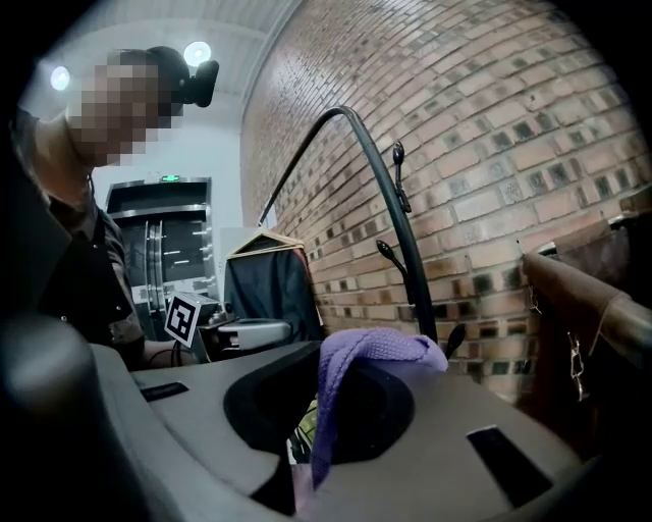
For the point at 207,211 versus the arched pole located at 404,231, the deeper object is the point at 207,211.
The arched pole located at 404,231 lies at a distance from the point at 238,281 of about 82.3 centimeters.
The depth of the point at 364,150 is 25.3 centimeters.
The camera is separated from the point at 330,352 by 9.1 centimeters.
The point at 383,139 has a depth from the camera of 42.9 centimeters.
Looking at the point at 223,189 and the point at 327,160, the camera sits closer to the point at 327,160.
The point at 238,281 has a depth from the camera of 76.4 centimeters.
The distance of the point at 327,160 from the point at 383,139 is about 30.0 centimeters.
